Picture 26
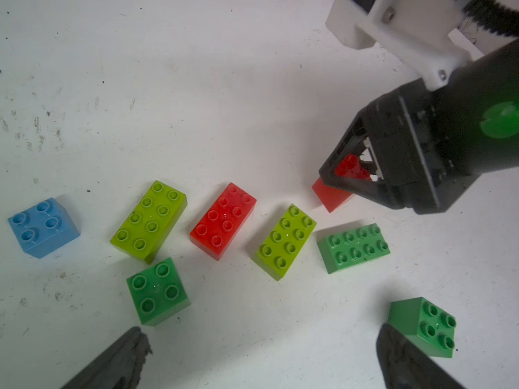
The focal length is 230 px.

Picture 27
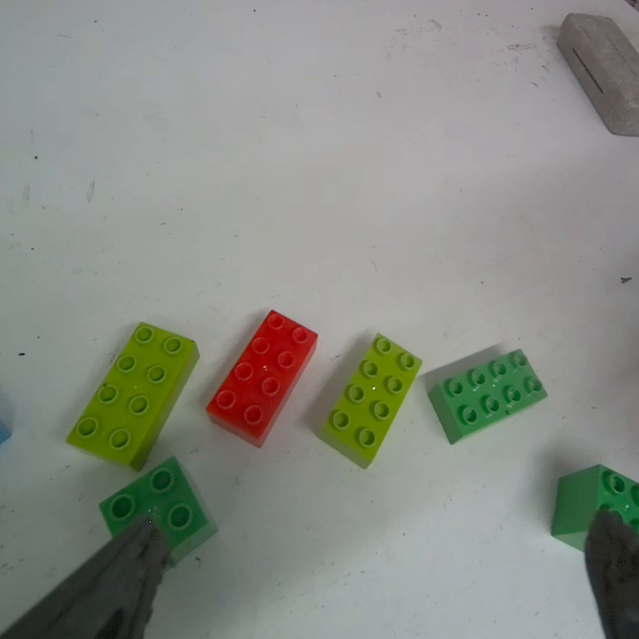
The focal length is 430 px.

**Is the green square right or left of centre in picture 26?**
left

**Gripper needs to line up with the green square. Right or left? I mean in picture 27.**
right

